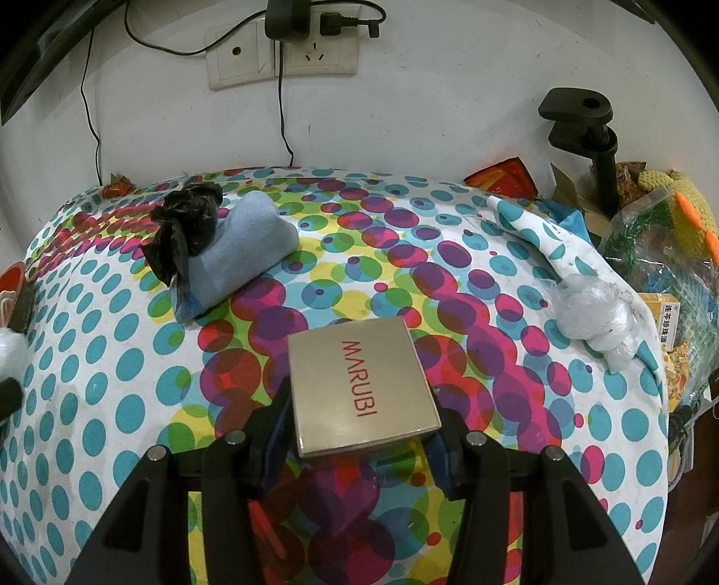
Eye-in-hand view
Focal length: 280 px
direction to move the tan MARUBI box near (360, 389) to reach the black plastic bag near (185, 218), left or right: left
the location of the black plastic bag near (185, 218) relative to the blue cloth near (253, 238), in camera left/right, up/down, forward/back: 3.3 cm to the left, 0.8 cm up and 2.7 cm back
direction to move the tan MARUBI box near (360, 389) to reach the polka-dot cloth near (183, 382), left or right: left
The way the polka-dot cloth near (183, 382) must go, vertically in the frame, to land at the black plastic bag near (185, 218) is up.
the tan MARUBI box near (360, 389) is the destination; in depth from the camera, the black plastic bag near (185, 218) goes closer
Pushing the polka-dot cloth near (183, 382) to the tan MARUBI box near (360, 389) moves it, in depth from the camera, closer
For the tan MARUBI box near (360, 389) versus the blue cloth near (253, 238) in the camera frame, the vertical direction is down.
